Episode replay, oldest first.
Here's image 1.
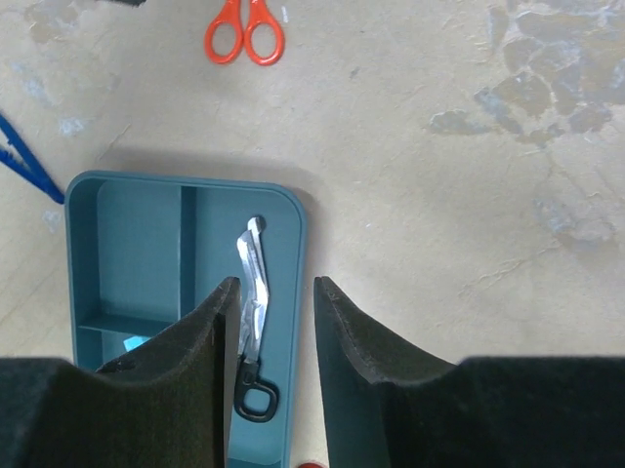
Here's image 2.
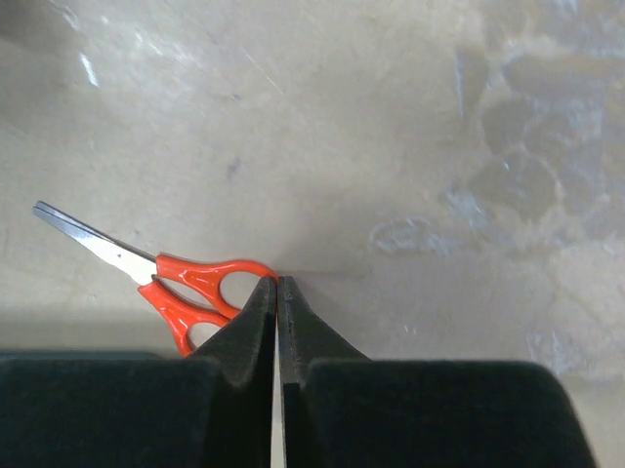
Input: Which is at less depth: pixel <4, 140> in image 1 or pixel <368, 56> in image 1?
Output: pixel <368, 56> in image 1
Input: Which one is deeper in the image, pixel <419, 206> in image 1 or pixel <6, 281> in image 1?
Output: pixel <6, 281> in image 1
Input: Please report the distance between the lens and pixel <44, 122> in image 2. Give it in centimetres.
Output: 13.0
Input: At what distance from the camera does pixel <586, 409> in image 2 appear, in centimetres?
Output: 17.7
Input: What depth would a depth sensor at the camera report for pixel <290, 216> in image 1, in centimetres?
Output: 27.0
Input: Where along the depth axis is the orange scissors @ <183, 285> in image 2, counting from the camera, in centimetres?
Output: 15.1
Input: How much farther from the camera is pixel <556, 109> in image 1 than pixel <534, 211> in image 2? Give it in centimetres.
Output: 9.3
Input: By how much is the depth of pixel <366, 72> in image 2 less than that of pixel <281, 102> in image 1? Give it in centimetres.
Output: 12.7
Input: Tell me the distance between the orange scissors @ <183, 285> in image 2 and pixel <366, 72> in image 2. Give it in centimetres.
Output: 9.5
